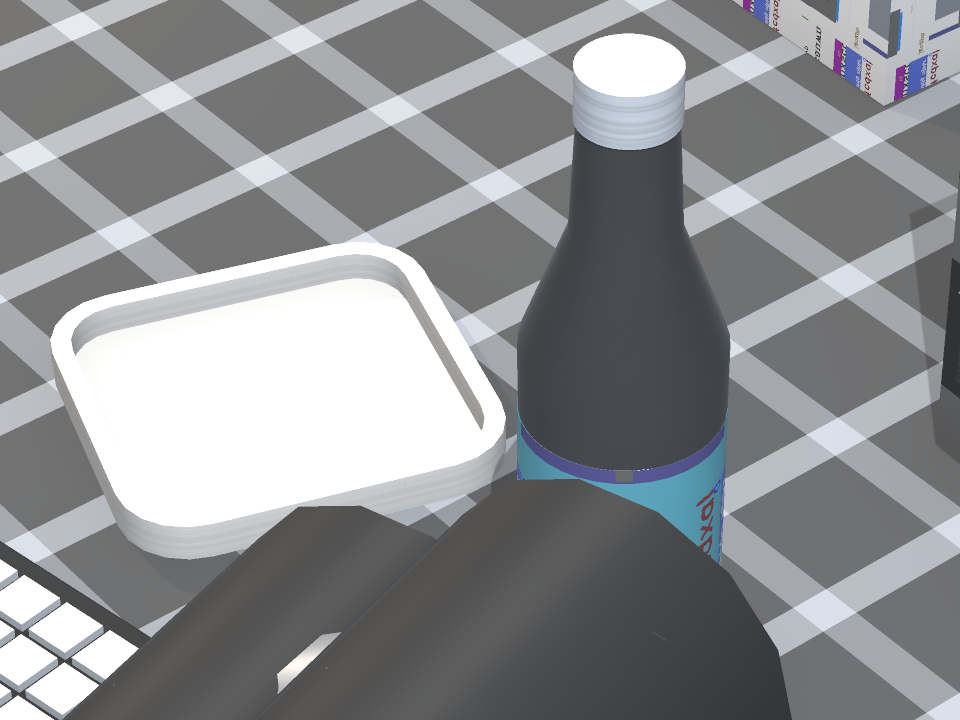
Euclidean the tray at pixel x=275, y=397–the surface at x=471, y=524 = 1.5 ft
true distance the surface at x=255, y=533 to the surface at x=874, y=126 = 1.0 ft
camera depth of the surface at x=104, y=622 = 3.8 ft
distance camera to the tray at pixel x=275, y=397 = 4.1 ft
the surface at x=255, y=533 z distance from camera = 4.0 ft
lens-to-surface at x=631, y=2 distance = 4.8 ft
